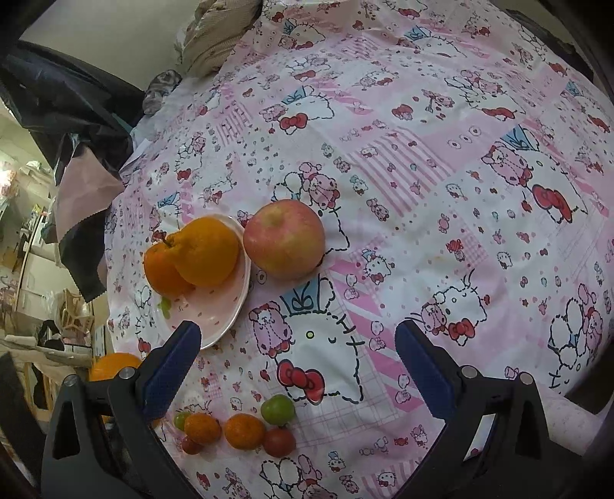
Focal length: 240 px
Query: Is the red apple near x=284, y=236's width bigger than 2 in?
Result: Yes.
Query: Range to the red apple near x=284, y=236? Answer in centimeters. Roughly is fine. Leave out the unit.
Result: 21
